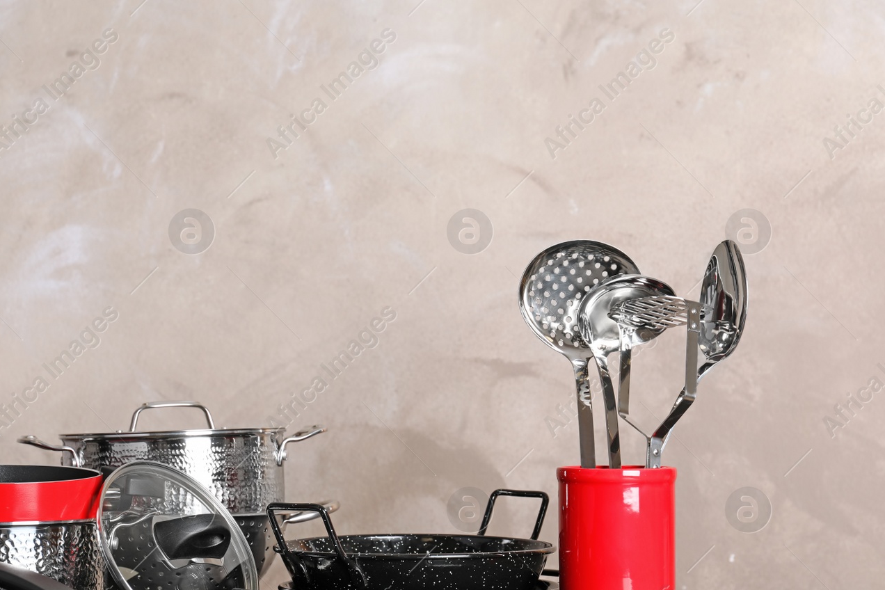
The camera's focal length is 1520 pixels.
What does the hammered steel pot @ (203, 461) measure lengthwise? Reply in plain English. About 34 cm.
Which is closer: the hammered steel pot @ (203, 461), the red ceramic crock @ (620, 536)? Reply in plain English. I'd say the red ceramic crock.
